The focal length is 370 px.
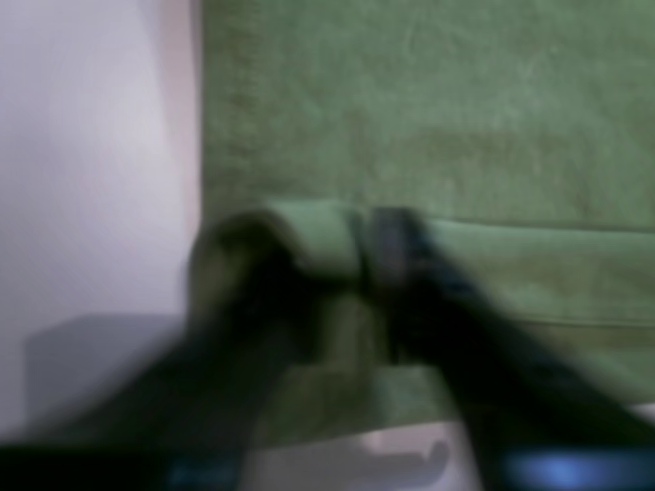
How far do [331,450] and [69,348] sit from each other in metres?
0.09

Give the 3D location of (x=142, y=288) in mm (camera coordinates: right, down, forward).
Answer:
(-59, 14, 124)

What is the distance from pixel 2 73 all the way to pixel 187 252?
78 mm

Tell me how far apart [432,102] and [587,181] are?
7.0 centimetres

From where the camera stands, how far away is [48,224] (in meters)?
0.12

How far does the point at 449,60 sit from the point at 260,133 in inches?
2.96

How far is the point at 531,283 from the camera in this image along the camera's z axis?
13.0 centimetres

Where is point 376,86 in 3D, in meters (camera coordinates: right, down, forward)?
(0.018, -0.056, 0.131)

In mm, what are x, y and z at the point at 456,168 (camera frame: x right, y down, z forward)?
(47, -28, 132)

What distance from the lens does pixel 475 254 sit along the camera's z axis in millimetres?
128

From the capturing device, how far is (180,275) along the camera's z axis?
0.12 metres

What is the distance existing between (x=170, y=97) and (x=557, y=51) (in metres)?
0.15

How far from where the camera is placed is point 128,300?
124 mm

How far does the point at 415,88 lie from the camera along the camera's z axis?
13.2 centimetres

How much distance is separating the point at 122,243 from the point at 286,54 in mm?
82

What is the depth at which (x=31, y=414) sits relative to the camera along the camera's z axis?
12.2 centimetres

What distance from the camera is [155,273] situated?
0.12m

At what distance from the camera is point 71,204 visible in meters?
0.12
